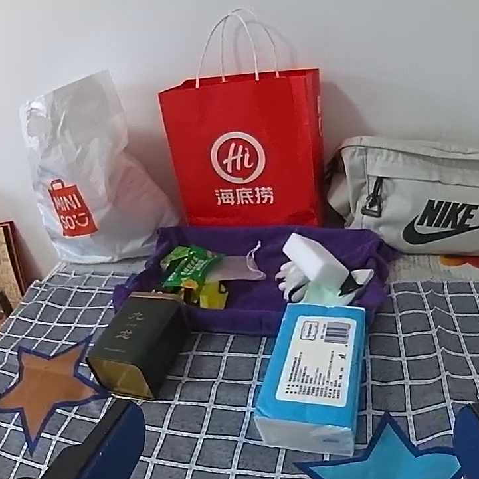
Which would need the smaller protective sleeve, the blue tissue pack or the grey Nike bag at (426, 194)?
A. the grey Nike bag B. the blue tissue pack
B
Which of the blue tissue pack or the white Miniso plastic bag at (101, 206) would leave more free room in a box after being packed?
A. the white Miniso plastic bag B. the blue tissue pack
B
